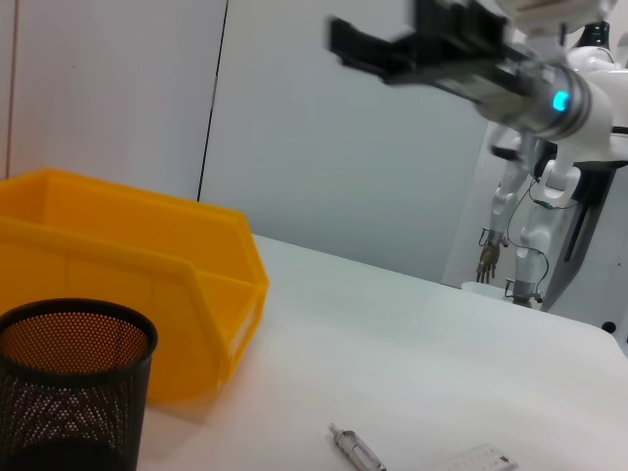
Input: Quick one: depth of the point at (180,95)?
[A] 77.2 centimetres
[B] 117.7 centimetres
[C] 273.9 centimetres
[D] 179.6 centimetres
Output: [A] 77.2 centimetres
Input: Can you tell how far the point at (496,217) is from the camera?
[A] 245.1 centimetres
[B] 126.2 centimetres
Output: [A] 245.1 centimetres
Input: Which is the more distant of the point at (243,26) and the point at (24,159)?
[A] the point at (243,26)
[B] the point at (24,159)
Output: [A] the point at (243,26)
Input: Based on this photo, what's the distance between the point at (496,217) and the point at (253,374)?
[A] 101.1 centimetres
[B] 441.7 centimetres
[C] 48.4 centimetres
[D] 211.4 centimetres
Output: [D] 211.4 centimetres
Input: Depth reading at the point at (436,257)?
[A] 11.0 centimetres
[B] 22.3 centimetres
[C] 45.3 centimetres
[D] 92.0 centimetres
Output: [D] 92.0 centimetres
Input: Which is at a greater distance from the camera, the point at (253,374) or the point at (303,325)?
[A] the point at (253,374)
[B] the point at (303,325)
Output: [B] the point at (303,325)
